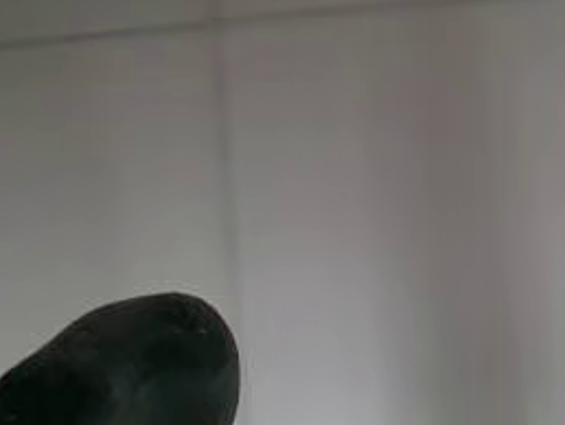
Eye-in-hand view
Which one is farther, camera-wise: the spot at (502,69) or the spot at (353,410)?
The spot at (502,69)
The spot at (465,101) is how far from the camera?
81.2 cm
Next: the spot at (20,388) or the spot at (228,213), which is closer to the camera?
The spot at (20,388)
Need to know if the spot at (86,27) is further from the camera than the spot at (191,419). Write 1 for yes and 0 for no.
1
